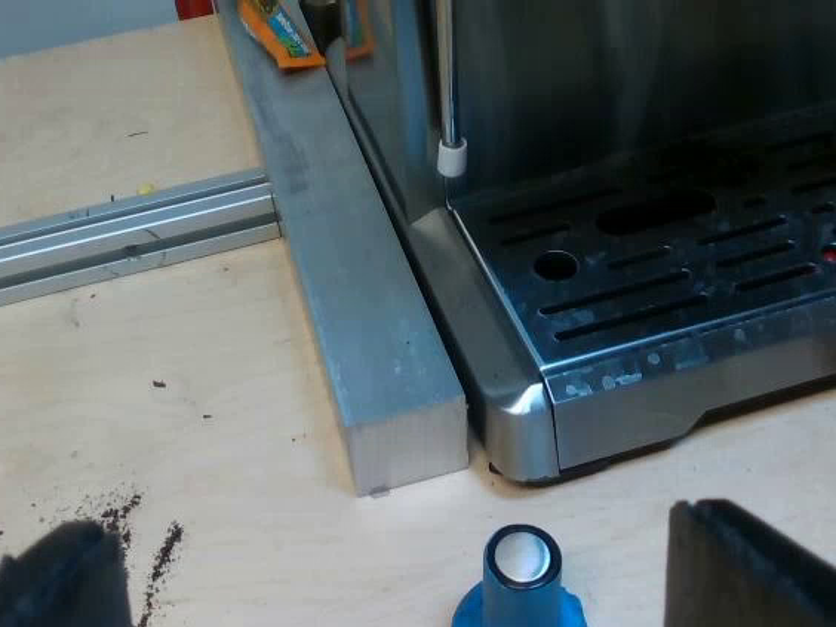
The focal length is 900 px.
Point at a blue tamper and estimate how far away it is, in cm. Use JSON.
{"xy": [521, 623], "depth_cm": 29.9}
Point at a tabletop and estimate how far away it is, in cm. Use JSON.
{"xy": [229, 491], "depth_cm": 40.1}
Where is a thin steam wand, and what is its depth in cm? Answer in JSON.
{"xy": [448, 89], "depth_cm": 37.7}
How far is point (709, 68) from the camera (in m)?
0.42
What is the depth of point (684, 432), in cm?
37.8
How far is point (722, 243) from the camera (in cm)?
39.3
